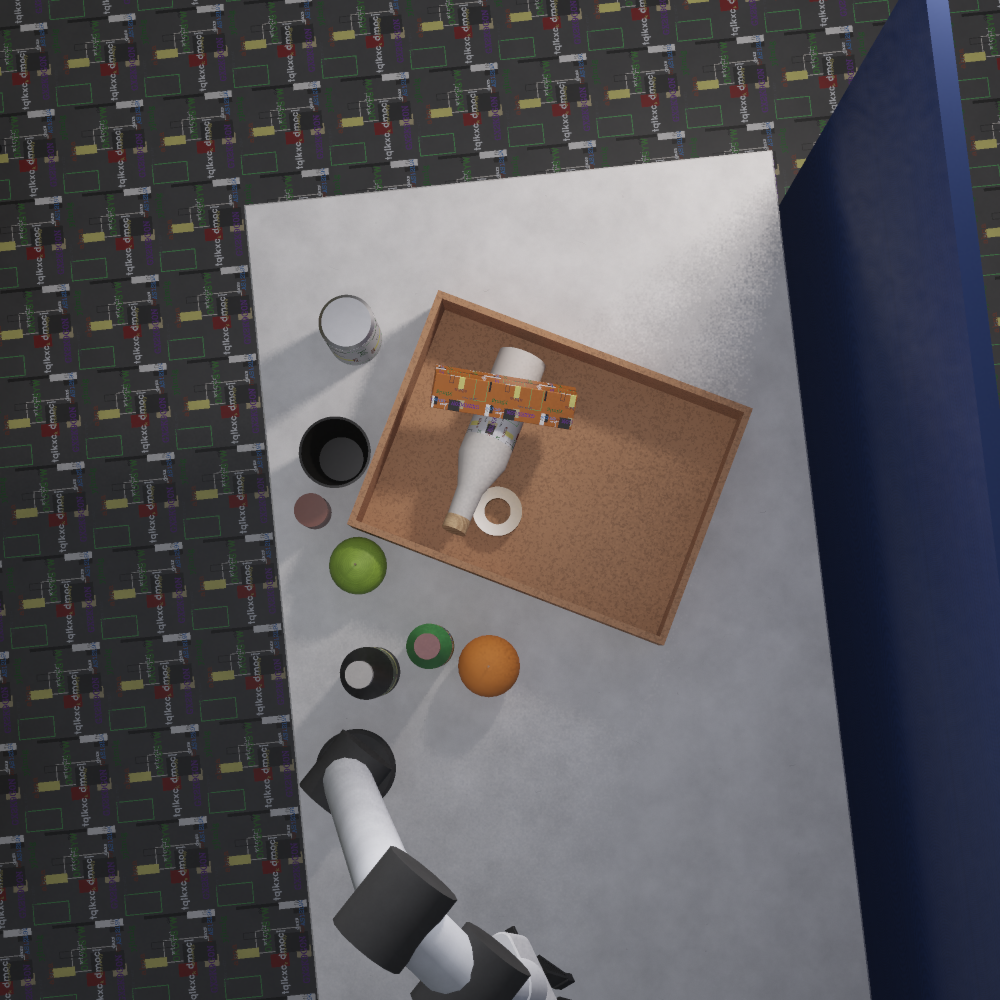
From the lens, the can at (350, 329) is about 212 centimeters away.
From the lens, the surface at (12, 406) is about 313 centimeters away.
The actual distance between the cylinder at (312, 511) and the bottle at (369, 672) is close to 28 centimeters.
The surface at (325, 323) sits 212 centimeters from the camera.
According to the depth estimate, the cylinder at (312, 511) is 218 centimeters from the camera.
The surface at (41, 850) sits 307 centimeters from the camera.
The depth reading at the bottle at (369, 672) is 198 centimeters.
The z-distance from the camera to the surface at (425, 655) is 208 centimeters.
